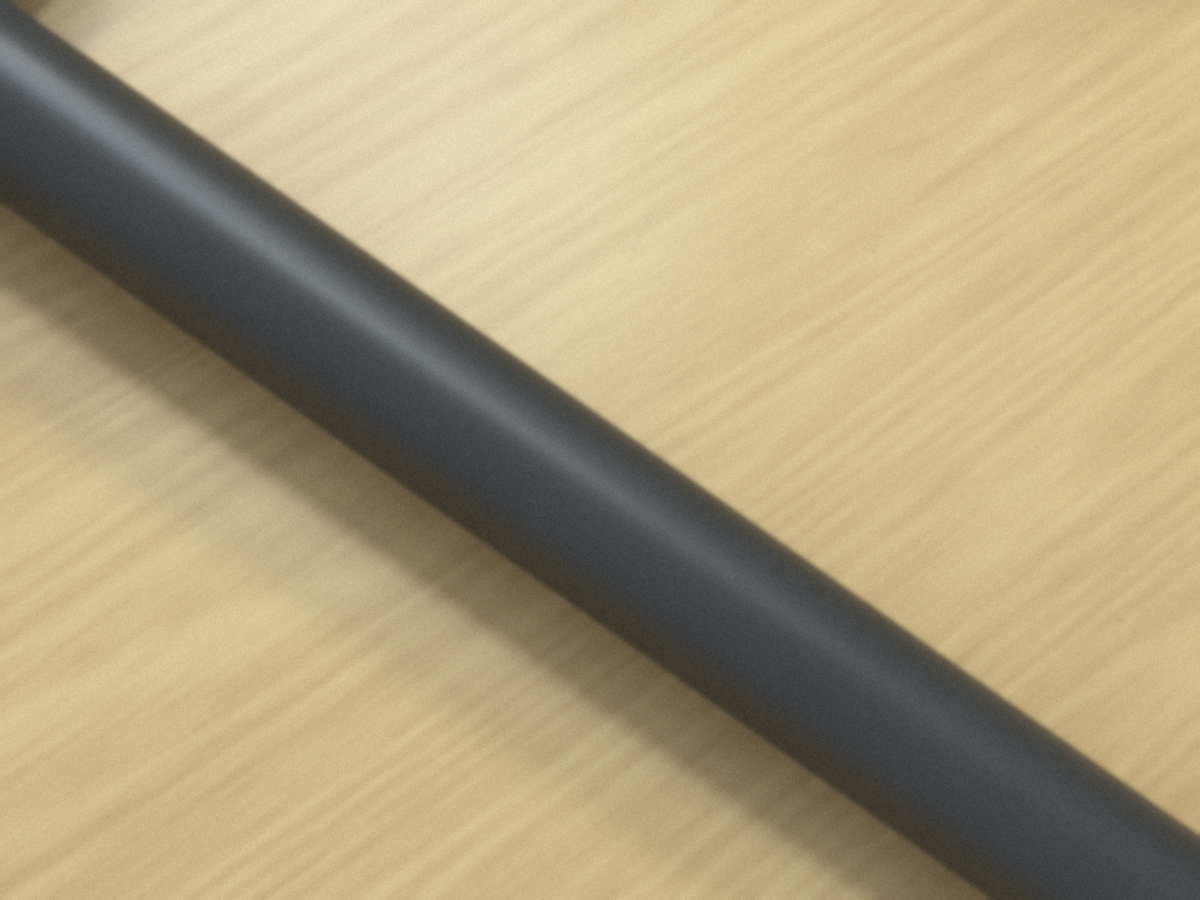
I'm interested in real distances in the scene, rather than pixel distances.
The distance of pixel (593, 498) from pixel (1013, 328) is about 86 mm.
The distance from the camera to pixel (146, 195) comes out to 299 mm.
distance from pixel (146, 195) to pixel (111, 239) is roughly 8 mm
